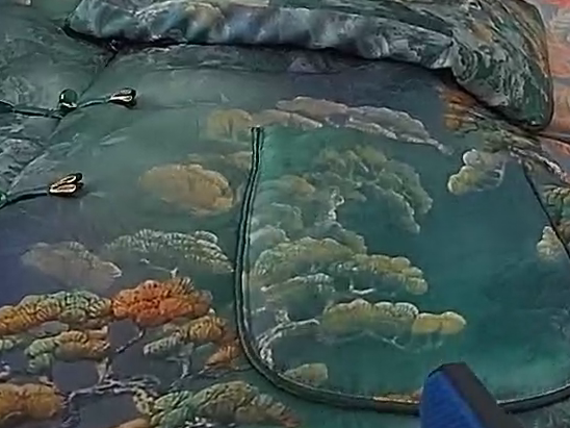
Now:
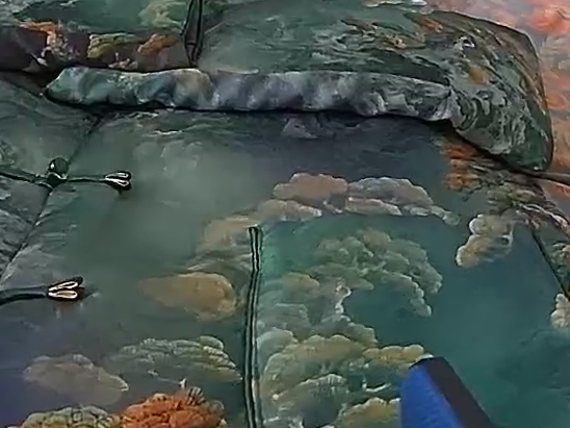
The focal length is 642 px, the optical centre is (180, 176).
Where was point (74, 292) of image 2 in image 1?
[74, 186]
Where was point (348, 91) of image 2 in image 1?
[355, 31]
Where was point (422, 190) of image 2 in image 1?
[420, 123]
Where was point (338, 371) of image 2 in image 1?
[327, 271]
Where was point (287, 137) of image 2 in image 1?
[293, 72]
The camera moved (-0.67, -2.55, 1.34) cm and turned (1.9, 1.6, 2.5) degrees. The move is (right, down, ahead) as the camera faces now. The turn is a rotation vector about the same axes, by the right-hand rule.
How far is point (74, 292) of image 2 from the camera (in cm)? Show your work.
In image 1: (74, 186)
Lens distortion: small
With the camera's turn undone = (74, 186) rotated by (-1.9, -1.6, -2.5) degrees = (56, 212)
Parallax in y = 212 − 292 = -80 px
Pixels from centre = 212 − 176 = 36 px
Depth = (focal length × move down − pixels from centre × move ahead) ÷ parallax = (642 × (-2.55) − 36 × 1.34) ÷ (-80) = (-1637.1 − 48.24) ÷ (-80) = -1685.34 ÷ (-80) = 21.1 cm
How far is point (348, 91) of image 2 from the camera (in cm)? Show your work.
In image 1: (355, 31)
Lens distortion: too large to triangulate
Depth by eye ≈ 33.9 cm
